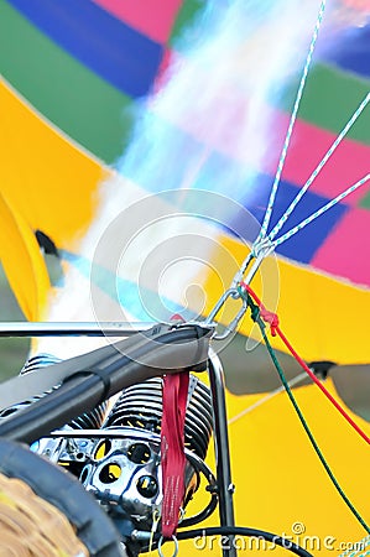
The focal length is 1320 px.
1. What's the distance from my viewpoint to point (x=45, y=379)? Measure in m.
2.041 m
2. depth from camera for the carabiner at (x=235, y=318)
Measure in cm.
236.9 cm
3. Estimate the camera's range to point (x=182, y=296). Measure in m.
2.554 m
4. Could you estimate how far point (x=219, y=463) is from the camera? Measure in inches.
95.6 in
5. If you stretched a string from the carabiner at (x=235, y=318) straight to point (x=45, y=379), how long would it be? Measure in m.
0.457 m
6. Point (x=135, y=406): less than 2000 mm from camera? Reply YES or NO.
NO
